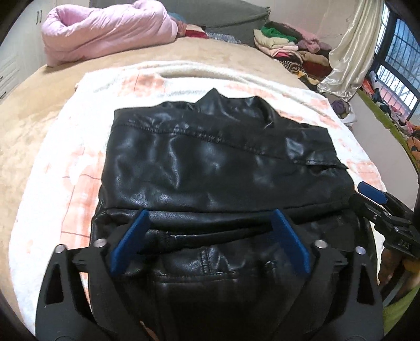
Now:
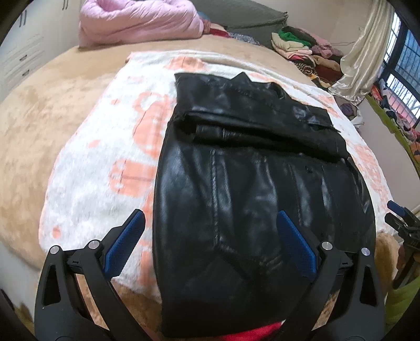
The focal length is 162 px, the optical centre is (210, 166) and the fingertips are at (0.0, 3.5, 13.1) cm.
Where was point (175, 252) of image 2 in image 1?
out of view
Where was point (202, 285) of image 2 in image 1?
out of view
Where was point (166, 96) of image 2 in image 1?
[100, 154]
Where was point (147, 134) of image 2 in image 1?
[73, 235]
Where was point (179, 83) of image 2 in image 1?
[111, 136]
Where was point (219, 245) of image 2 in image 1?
out of view
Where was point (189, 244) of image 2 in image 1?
out of view
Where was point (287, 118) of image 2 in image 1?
[277, 168]
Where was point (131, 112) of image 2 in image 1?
[60, 188]
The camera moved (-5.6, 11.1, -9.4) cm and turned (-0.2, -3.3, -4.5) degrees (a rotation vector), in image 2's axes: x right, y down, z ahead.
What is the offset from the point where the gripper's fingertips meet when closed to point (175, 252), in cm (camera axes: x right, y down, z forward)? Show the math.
Same point in image 1: out of view, so can't triangulate
Estimated depth ≈ 13.9 cm
Right of the camera ≈ -3.4 cm
Down from the camera ≈ 8.4 cm
Offset = (right, down, depth) - fingertips = (-3.4, 8.4, 13.9) - (0.0, 3.5, 13.1) = (-3.4, 4.9, 0.8) cm
If I closed now, would that point be between the fingertips? no
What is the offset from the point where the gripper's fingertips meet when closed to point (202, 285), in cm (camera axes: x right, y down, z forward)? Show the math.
Same point in image 1: out of view, so can't triangulate
Estimated depth ≈ 12.7 cm
Right of the camera ≈ -0.7 cm
Down from the camera ≈ 11.7 cm
Offset = (right, down, depth) - fingertips = (-0.7, 11.7, 12.7) - (0.0, 3.5, 13.1) = (-0.7, 8.2, -0.4) cm
If I closed now, would that point be between the fingertips? no
